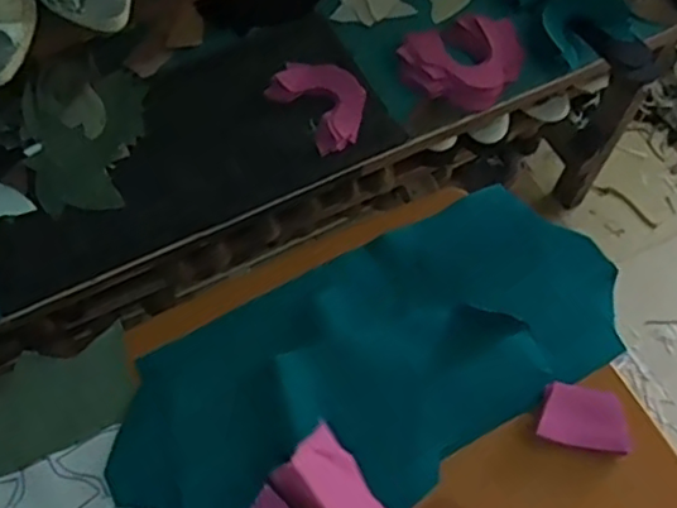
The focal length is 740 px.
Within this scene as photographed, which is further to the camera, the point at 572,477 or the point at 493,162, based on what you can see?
the point at 493,162

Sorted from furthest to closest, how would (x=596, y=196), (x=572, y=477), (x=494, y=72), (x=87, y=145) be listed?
(x=596, y=196) → (x=494, y=72) → (x=87, y=145) → (x=572, y=477)

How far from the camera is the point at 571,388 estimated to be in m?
0.684

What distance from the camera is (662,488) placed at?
2.171 ft

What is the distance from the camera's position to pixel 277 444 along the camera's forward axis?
665mm

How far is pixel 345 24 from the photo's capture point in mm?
1050

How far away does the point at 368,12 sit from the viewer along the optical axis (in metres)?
1.085

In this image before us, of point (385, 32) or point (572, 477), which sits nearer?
point (572, 477)

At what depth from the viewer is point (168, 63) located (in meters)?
1.027

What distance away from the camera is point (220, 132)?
1059mm

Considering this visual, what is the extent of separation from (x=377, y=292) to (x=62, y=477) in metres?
0.341

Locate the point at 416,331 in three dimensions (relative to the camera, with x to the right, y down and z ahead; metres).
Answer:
(0.075, 0.075, 0.718)

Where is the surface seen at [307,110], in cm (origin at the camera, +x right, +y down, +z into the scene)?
(-4.3, -19.9, 103.1)

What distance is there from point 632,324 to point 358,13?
85.6 cm

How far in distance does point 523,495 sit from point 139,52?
780 mm

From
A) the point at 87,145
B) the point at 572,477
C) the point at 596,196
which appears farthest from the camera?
the point at 596,196

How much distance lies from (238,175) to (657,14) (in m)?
0.645

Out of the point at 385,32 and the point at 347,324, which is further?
the point at 385,32

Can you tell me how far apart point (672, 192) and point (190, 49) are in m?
1.124

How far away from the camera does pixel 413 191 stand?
1350 mm

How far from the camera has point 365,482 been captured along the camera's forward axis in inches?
25.59

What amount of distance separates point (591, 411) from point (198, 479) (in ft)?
1.169

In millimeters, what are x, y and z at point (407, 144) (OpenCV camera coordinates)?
(90, -144, 980)
